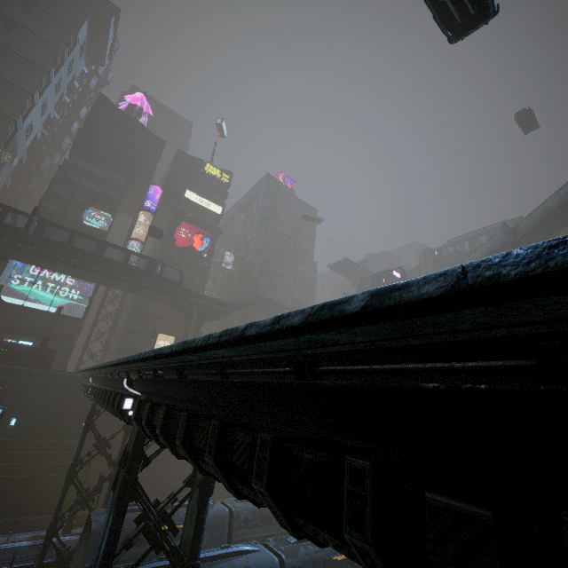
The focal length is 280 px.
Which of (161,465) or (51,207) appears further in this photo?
(51,207)

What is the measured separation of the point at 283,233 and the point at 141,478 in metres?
52.6

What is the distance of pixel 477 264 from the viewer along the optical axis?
43.8 inches

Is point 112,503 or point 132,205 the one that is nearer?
point 112,503

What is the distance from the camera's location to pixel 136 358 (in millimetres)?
5672

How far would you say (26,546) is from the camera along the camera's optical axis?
20625 mm

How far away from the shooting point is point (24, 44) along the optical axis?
48.3 metres

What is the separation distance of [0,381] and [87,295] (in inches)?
641

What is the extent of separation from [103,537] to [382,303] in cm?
1165

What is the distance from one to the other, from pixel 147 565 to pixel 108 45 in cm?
9066

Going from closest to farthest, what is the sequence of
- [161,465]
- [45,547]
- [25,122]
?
[45,547]
[161,465]
[25,122]

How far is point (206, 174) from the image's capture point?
5862 centimetres

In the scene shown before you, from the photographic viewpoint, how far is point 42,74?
48.8 metres

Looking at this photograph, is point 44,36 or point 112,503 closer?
point 112,503

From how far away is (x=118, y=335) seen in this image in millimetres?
45250

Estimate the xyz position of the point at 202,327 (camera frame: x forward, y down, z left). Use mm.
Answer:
(62625, 9687, 17907)

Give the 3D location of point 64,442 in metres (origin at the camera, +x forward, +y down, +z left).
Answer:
(27.53, 15.36, 21.29)

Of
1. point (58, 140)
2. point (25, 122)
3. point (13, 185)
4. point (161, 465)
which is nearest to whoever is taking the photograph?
point (161, 465)

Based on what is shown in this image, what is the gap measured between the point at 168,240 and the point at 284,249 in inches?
1024

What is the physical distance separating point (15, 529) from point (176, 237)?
38.5 m

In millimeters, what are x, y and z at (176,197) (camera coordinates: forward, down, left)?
(54438, -16586, 20669)

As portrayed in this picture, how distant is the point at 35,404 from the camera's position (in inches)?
1061

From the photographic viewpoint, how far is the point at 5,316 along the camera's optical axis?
115 feet
